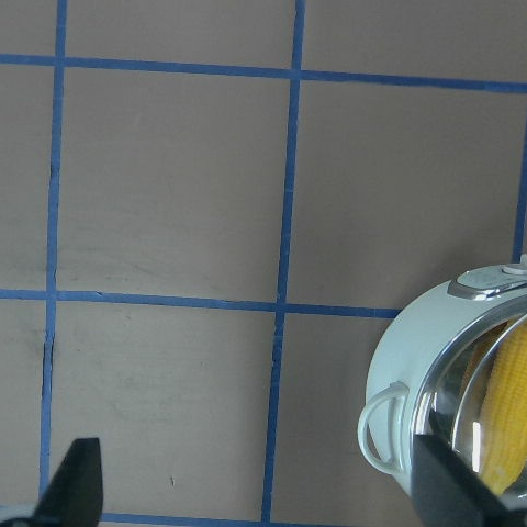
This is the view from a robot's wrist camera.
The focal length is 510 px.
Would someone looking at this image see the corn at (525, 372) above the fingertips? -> Yes.
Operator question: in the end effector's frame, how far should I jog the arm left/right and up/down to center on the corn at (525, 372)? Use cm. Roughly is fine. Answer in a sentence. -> Aligning the claw with the corn at (525, 372) in the gripper's frame takes 26 centimetres right and 7 centimetres down.
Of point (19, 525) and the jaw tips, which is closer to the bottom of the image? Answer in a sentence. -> Point (19, 525) is closer to the bottom edge than the jaw tips.
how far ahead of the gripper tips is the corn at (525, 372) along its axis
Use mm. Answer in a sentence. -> The remaining forward travel before the fingers are even with the corn at (525, 372) is 273 millimetres.
